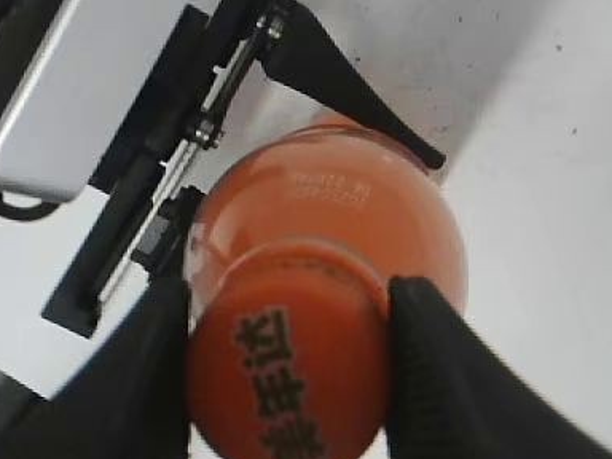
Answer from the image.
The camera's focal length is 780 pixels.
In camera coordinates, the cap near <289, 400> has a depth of 10.3 cm.
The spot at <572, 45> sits 31.8 cm from the camera.
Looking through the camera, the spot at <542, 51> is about 32.0 cm away.
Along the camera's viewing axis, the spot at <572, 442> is 7.8 cm out.
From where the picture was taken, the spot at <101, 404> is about 8.5 cm away.
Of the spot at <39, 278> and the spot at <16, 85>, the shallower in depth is the spot at <16, 85>.
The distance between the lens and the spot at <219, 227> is 15.1 cm.
